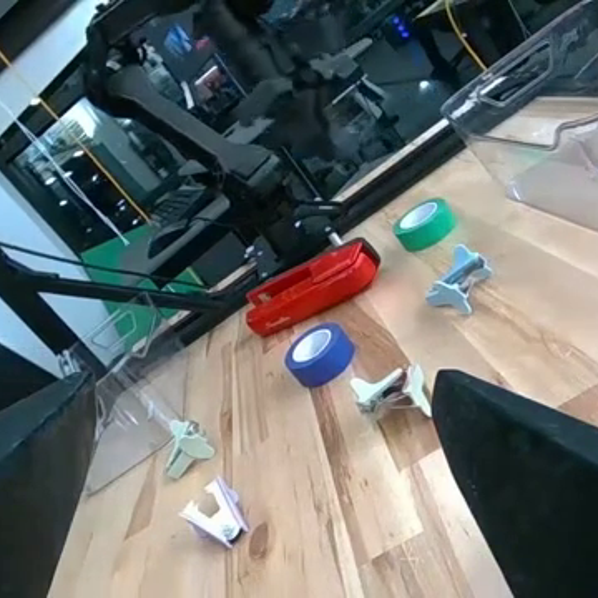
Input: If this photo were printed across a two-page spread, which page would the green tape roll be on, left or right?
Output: Right.
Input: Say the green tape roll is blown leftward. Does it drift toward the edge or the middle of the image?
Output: The middle.
